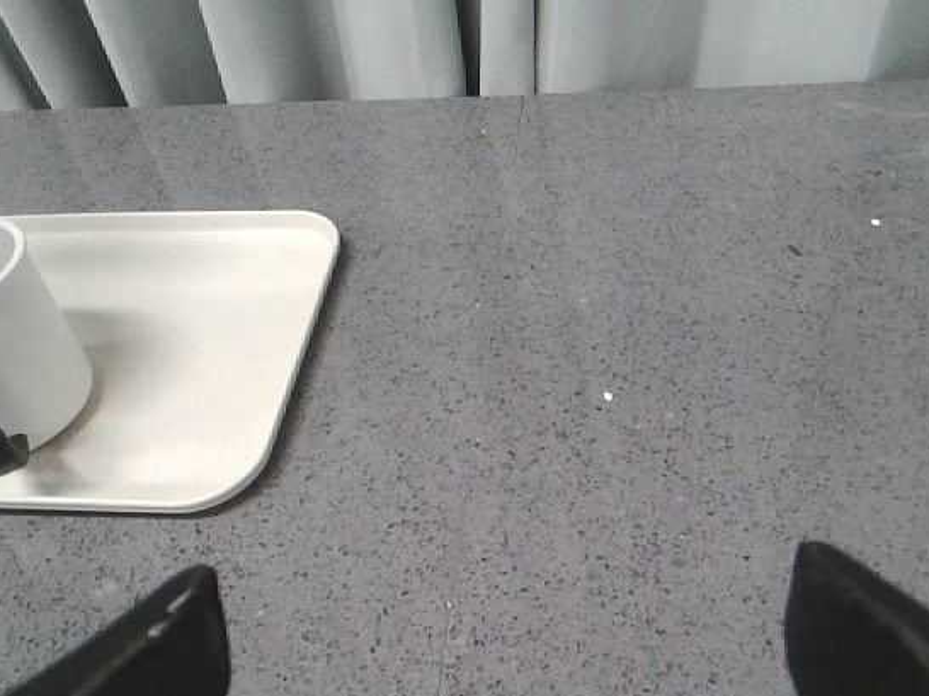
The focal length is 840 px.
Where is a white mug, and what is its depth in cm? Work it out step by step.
Pixel: (24, 370)
Endpoints: (25, 245), (25, 463)
Apparent size = 463 - 245 = 218 px
Real size ≈ 9.9 cm
Distance from the camera = focal length * real size / apparent size = 840 * 9.9 / 218 = 38.1 cm
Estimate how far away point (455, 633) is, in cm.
33.1
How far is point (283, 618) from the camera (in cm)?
34.2
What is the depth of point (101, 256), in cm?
52.2
